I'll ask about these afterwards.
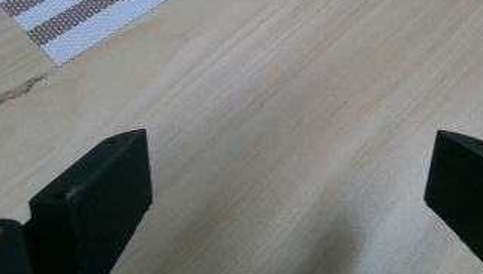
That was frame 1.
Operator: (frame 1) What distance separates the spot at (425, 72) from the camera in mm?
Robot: 154
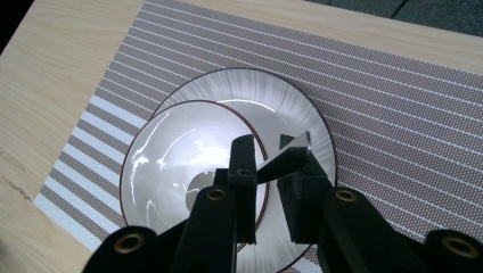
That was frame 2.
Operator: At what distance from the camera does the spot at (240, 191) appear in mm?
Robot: 79
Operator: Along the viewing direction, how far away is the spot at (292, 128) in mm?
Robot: 226
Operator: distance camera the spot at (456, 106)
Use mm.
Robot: 202
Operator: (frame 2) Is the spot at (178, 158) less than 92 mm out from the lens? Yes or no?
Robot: No
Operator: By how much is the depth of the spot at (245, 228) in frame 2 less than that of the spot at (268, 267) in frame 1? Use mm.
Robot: 38
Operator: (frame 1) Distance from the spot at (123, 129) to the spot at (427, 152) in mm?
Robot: 130
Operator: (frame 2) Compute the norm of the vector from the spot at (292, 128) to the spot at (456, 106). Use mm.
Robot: 134
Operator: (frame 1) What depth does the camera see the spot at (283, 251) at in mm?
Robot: 120
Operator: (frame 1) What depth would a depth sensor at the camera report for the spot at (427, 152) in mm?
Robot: 138
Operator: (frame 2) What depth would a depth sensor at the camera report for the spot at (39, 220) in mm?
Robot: 292
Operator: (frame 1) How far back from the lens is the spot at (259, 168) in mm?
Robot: 132
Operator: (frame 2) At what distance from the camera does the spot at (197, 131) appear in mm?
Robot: 201
